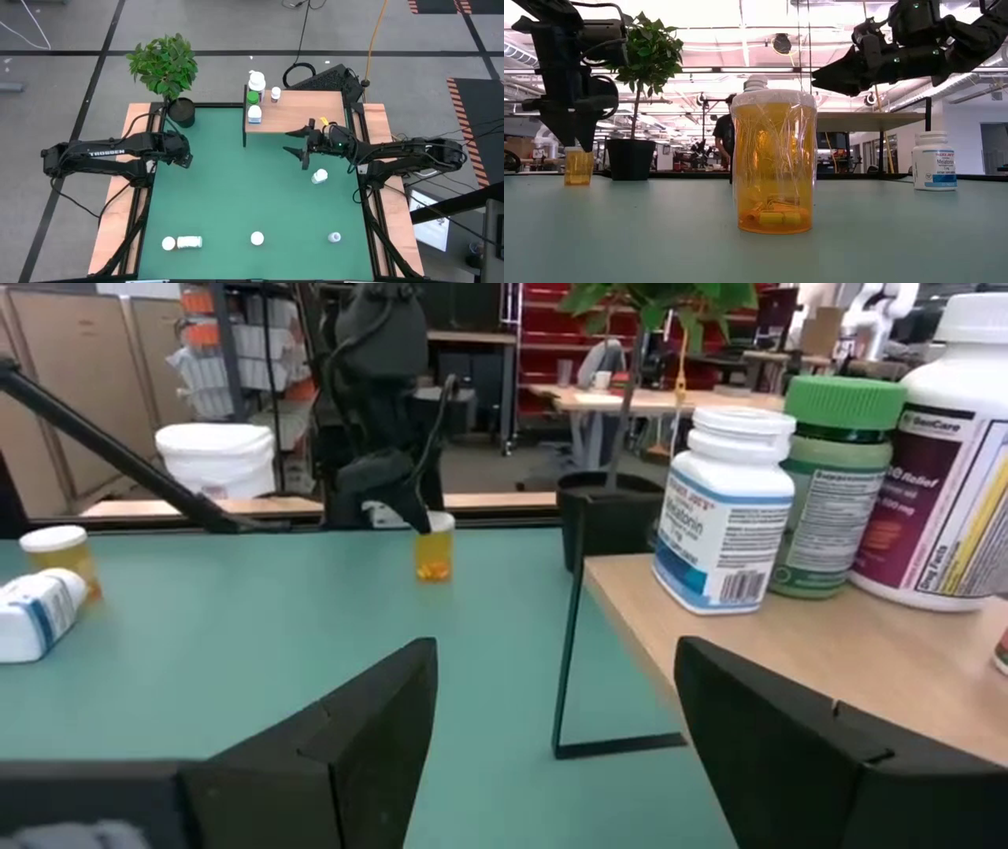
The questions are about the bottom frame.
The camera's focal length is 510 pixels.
[request] In 3D, how far are the fingertips from the green bottle near x=836, y=490, in metres? Round it.
[reply] 0.18 m
[request] Looking at the gripper, is the tall white bottle near x=946, y=456 off to its left or its right?
[reply] Right
[request] In the approach direction, what's the distance between the fingertips and the tall white bottle near x=946, y=456, in metres? Round it.
[reply] 0.12 m
[request] quick one: wrist camera frame, up or down for the fingers to point at the tall white bottle near x=946, y=456
[reply] Up
